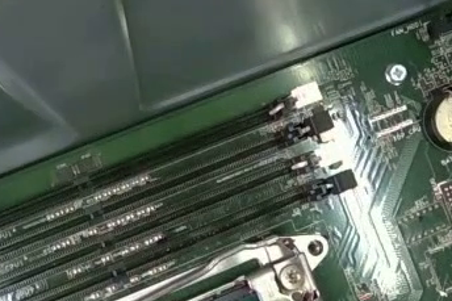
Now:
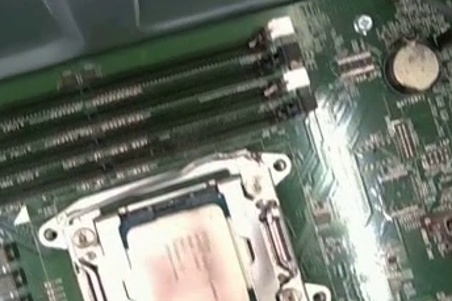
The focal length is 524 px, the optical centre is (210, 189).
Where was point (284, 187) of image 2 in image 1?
[322, 271]
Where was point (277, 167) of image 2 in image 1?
[313, 250]
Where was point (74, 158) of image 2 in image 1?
[78, 264]
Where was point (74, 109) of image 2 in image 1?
[73, 208]
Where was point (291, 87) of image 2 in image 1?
[323, 164]
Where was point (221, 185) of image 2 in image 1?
[252, 281]
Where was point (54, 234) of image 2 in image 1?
out of view
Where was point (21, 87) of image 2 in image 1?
[10, 187]
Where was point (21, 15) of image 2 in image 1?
[1, 126]
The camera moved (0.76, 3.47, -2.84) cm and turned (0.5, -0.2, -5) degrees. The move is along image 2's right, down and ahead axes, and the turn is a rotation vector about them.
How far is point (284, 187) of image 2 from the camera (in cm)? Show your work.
Same point in image 1: (322, 271)
Lens distortion: small
Corrected for the turn = (322, 271) rotated by (-0.5, 0.2, 5) degrees = (316, 285)
Disparity in y = 285 - 187 = 98 px
Pixels from centre = 285 - 189 = 96 px
Depth = (focal length * move down - pixels from centre * move ahead) / disparity = (524 * 3.47 - 96 * (-2.84)) / 98 = (1818.28 - (-272.64)) / 98 = 2090.92 / 98 = 21.3 cm
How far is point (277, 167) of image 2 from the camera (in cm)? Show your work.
Same point in image 1: (313, 250)
Lens distortion: small
Corrected for the turn = (313, 250) rotated by (-0.5, 0.2, 5) degrees = (309, 264)
Disparity in y = 264 - 167 = 97 px
Pixels from centre = 264 - 189 = 75 px
Depth = (focal length * move down - pixels from centre * move ahead) / disparity = (524 * 3.47 - 75 * (-2.84)) / 97 = (1818.28 - (-213)) / 97 = 2031.28 / 97 = 20.9 cm
